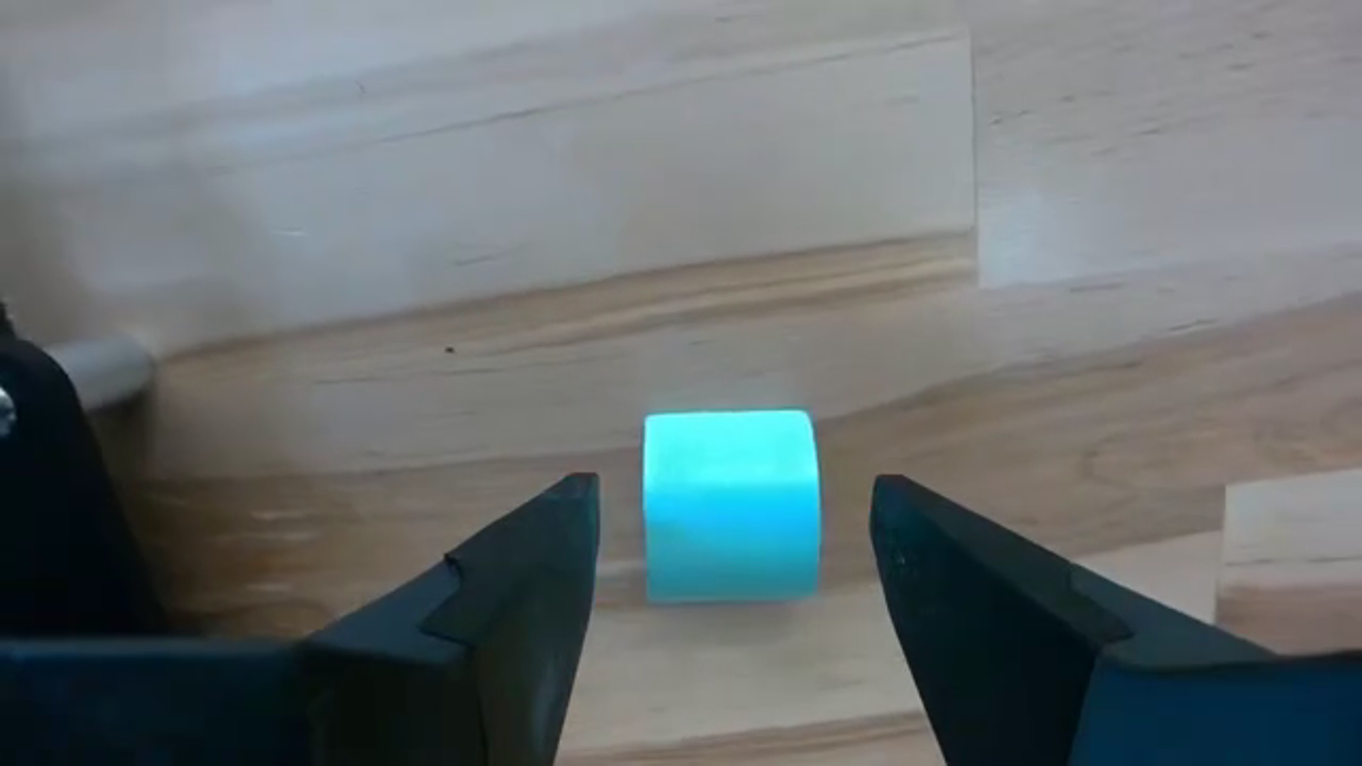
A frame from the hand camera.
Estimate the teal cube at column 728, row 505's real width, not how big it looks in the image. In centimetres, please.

2.8 cm.

